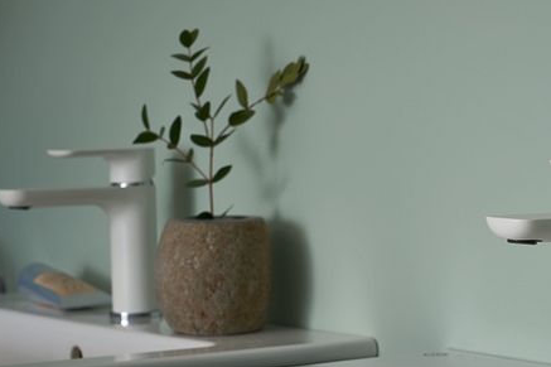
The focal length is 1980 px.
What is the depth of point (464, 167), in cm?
157.9
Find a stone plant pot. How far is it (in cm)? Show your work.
Position in the image: (213, 275)
Opposite edges: (202, 334), (225, 217)
Apparent size = √((225 - 202)² + (334 - 217)²) = 119 px
Physical size ≈ 10.3 cm
Distance = focal length × physical size / apparent size = 1980 × 10.3 / 119 = 171.4 cm
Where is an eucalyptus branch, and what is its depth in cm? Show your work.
Position in the image: (209, 115)
Opposite edges: (174, 160), (300, 57)
Apparent size = √((300 - 174)² + (160 - 57)²) = 163 px
Physical size ≈ 14.6 cm
Distance = focal length × physical size / apparent size = 1980 × 14.6 / 163 = 177.3 cm
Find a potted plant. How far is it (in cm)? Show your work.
Position in the image: (212, 238)
Opposite edges: (197, 29), (212, 334)
Apparent size = √((212 - 197)² + (334 - 29)²) = 305 px
Physical size ≈ 26.4 cm
Distance = focal length × physical size / apparent size = 1980 × 26.4 / 305 = 171.4 cm
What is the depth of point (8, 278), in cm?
230.2
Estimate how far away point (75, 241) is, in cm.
214.0
